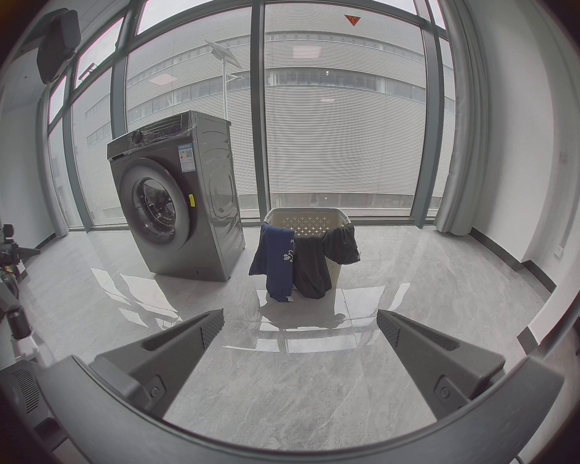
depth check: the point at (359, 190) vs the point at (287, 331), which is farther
The point at (359, 190), by depth.

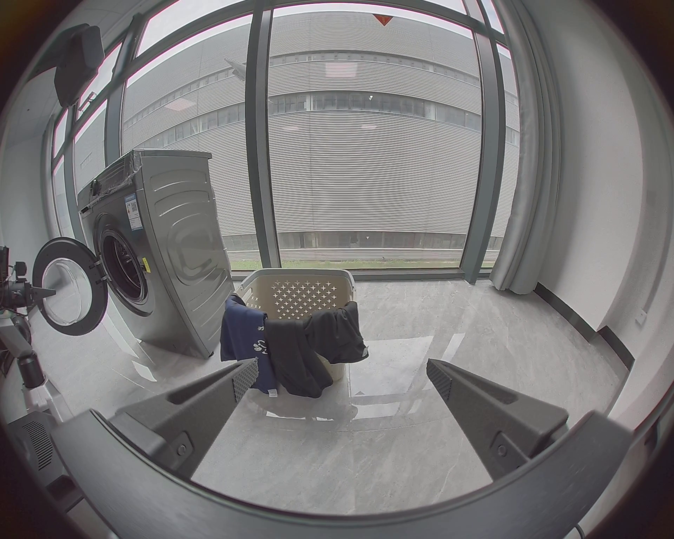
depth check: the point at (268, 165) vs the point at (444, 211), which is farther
The point at (444, 211), by depth.

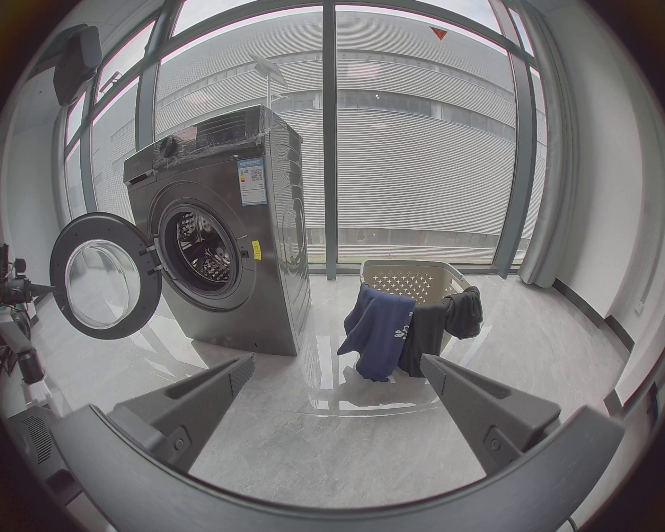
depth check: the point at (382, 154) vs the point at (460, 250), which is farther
The point at (460, 250), by depth.

